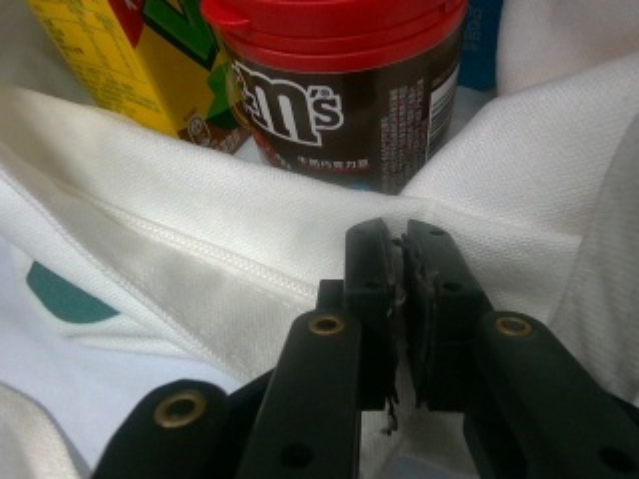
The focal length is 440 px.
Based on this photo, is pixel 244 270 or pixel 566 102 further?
pixel 244 270

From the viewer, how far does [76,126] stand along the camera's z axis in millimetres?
131

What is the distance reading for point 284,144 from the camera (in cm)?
11.7

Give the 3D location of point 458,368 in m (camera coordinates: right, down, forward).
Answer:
(0.024, 0.022, 0.073)

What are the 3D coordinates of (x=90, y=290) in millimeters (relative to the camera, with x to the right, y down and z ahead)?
(-64, 14, 127)

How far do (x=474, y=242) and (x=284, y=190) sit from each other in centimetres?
4.9

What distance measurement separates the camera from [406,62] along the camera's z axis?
0.312ft

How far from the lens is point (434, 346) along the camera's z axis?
7.3 cm

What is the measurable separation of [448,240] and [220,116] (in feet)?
0.341

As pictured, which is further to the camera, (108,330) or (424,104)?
(108,330)

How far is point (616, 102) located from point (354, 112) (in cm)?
5.7

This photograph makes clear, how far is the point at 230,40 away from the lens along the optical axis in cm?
9.9

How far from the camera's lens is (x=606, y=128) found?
8.9cm

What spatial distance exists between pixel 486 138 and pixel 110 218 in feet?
0.345

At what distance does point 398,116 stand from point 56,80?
142 mm

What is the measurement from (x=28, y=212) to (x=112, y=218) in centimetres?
2.3

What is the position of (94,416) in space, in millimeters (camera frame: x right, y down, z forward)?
(-59, 47, 118)

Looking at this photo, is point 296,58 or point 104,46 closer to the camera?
point 296,58

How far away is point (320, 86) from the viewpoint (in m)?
0.098

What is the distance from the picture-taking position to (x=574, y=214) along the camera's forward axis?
0.308 feet

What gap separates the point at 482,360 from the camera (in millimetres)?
64
